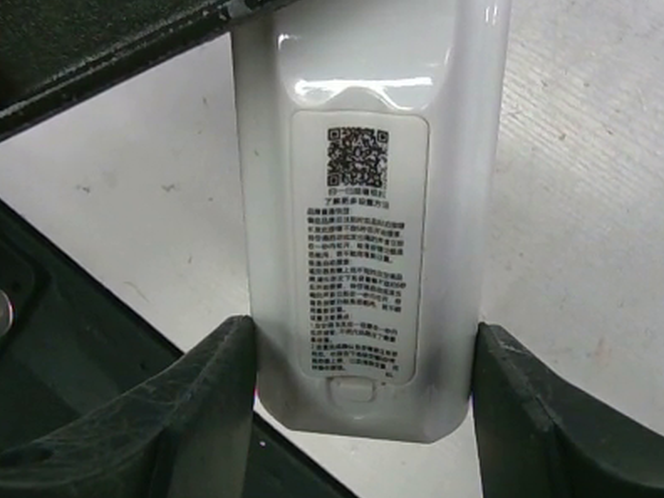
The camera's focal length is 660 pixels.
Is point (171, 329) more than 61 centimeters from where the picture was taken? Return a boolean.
False
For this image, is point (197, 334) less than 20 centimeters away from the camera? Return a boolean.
False
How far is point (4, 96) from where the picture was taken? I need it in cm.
10 centimeters.
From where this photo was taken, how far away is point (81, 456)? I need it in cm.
7 centimeters.
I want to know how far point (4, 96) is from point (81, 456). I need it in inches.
2 inches.
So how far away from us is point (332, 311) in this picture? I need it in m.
0.13 meters.
